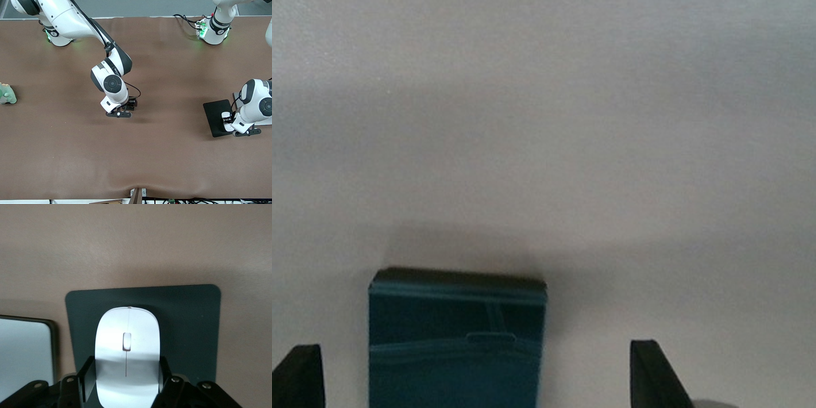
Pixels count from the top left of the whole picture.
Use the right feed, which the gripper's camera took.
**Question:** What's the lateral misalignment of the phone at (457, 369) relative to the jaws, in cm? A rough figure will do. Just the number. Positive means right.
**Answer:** -1

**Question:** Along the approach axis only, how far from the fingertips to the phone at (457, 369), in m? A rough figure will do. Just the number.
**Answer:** 0.04

